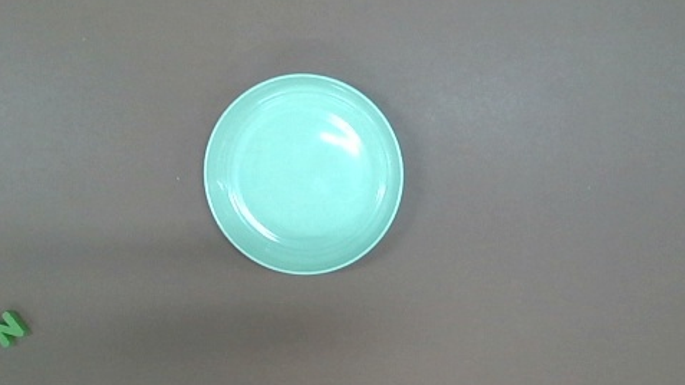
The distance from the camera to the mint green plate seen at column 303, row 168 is 57.0 cm.
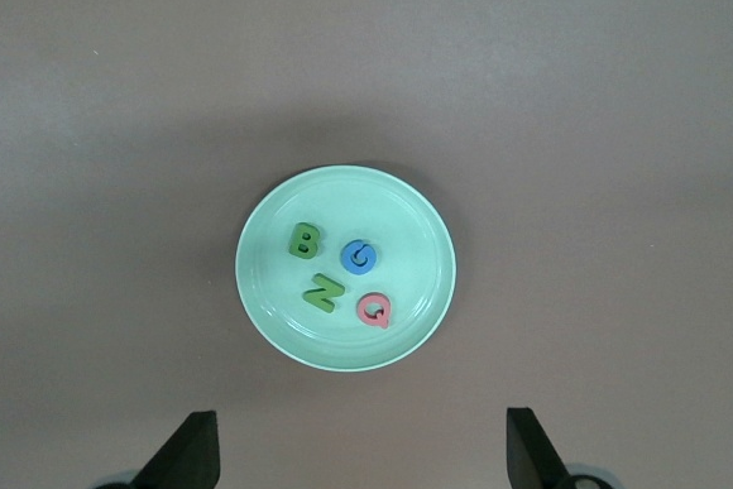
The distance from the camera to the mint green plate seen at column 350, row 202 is 44.4 cm.
